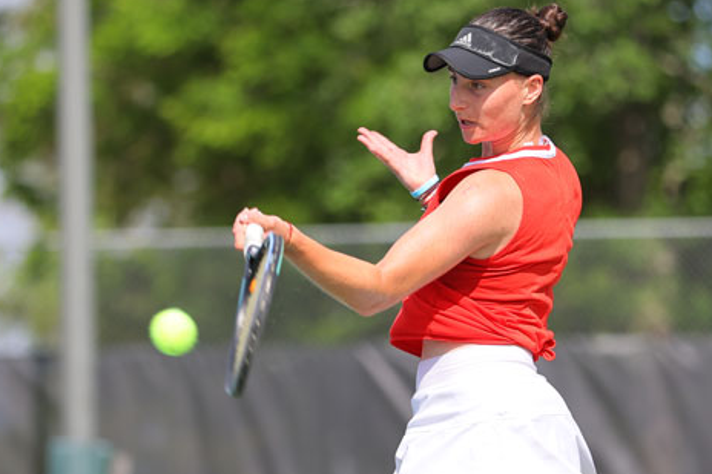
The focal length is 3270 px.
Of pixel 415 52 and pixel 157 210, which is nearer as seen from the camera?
pixel 415 52

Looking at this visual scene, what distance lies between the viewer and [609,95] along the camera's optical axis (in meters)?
23.7

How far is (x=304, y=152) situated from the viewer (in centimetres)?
3661

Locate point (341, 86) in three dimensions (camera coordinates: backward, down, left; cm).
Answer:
(-3230, -148, 14)

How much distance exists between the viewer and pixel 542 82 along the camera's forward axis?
7.22 metres

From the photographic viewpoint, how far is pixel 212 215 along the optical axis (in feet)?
137

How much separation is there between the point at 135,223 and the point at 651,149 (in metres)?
24.0

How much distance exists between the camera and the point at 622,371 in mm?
17981

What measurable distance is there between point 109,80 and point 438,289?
1323 inches

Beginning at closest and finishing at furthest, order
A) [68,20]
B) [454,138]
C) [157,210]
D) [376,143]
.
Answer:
[376,143] → [68,20] → [454,138] → [157,210]

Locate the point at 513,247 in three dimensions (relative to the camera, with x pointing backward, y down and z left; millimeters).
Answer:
(-6822, 22, -328)

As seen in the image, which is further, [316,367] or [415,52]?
[415,52]

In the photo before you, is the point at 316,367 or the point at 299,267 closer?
the point at 299,267

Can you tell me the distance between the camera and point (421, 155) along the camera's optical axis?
326 inches

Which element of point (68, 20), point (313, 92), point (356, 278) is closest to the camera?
point (356, 278)

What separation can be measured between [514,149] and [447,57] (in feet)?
0.90

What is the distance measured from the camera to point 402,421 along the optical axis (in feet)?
59.5

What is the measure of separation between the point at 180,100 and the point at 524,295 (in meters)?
32.1

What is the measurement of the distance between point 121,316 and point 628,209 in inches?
250

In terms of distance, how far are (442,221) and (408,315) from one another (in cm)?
61

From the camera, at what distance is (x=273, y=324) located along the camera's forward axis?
19.9 metres

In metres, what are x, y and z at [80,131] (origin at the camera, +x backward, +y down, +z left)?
(-17.40, -0.56, 1.46)

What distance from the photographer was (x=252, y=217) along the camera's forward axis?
20.2 feet
